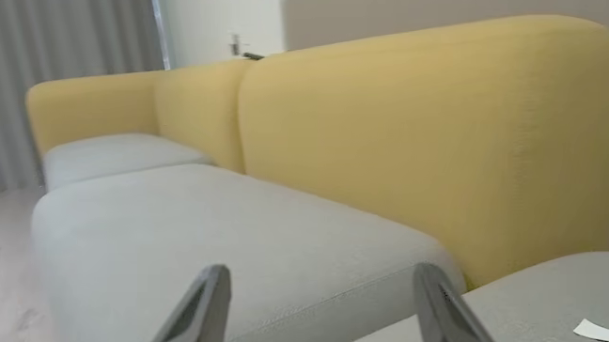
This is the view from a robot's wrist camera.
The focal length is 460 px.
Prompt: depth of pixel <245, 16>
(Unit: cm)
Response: 214.4 centimeters

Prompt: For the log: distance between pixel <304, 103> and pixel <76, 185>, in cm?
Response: 67.8 centimeters

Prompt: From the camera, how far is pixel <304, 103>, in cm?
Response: 119.5 centimeters

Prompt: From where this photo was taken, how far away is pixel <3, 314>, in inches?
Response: 52.0 inches

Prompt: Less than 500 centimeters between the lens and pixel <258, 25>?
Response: yes

